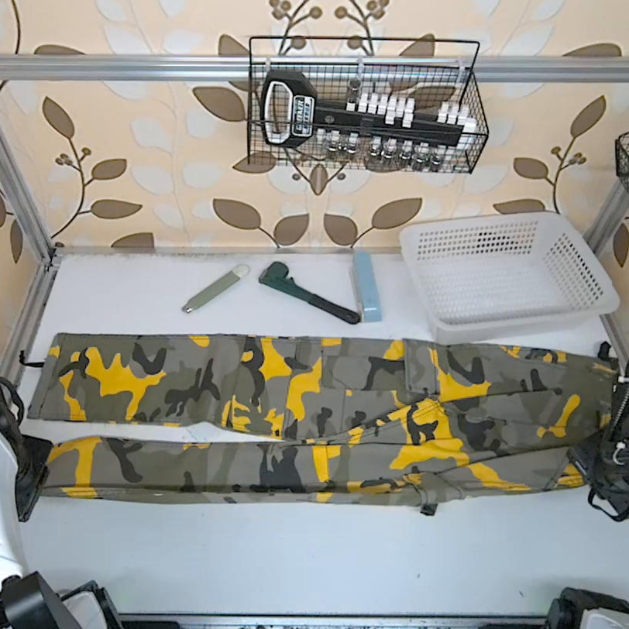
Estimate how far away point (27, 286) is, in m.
1.235
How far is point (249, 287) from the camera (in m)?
1.177
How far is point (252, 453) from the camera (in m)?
0.913
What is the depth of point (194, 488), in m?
0.884
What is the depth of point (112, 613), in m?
0.687
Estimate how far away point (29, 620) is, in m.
0.401
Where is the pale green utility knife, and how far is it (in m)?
(214, 289), 1.164 m
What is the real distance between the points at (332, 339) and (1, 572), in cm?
74.0
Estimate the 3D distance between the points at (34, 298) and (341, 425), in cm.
71.1
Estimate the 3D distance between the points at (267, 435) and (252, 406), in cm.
6.0
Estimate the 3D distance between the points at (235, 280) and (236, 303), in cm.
5.1
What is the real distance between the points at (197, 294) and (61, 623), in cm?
78.0
